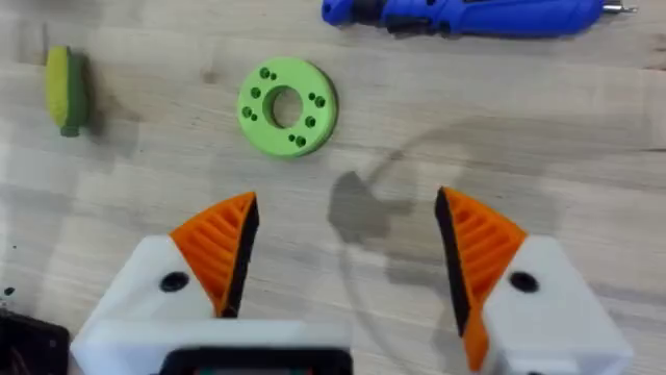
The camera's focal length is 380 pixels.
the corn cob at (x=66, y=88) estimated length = 9 cm
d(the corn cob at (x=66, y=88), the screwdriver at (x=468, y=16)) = 38 cm
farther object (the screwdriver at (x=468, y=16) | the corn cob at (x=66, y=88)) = the corn cob
